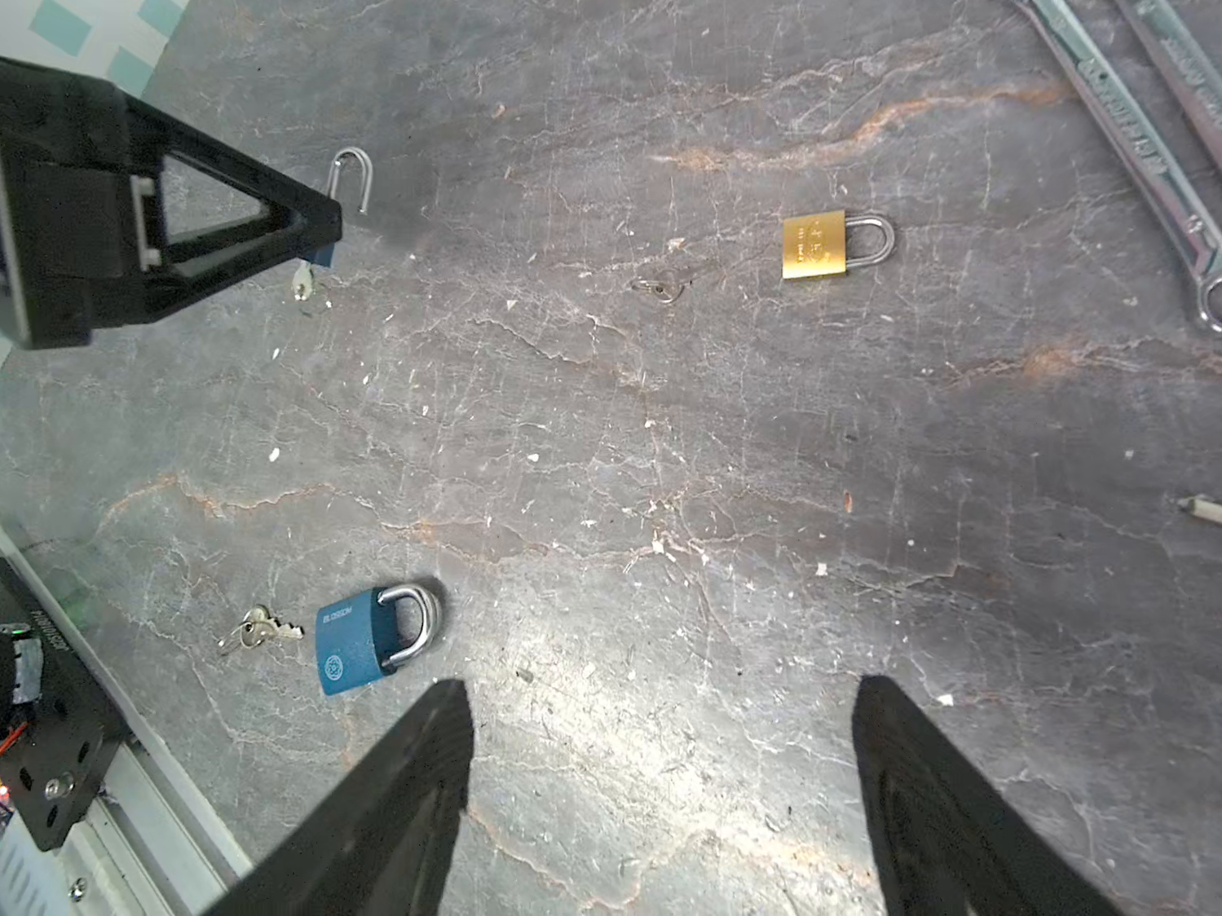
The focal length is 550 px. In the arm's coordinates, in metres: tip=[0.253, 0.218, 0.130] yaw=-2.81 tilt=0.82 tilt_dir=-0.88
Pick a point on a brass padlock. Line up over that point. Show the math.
Brass padlock: pixel (813, 246)
Going straight down, the gripper lands at: (769, 643)
Offset right in the image: about 0.028 m
Offset up in the image: about 0.140 m
Image right, in the arm's axes = (cos(yaw), sin(yaw)) = (cos(-2.81), sin(-2.81)) = (-0.946, -0.326)
Image up, in the arm's axes = (-sin(yaw), cos(yaw)) = (0.326, -0.946)
Move = offset right * image right + offset up * image up = 0.028 * (-0.946, -0.326) + 0.140 * (0.326, -0.946) = (0.019, -0.142) m
Goal = tip + move = (0.253, 0.218) + (0.019, -0.142) = (0.272, 0.076) m
Distance to move = sqrt(0.019^2 + (-0.142)^2) = 0.143 m
Lined up to begin with (within 0.02 m)? 0.143 >= 0.02, so no
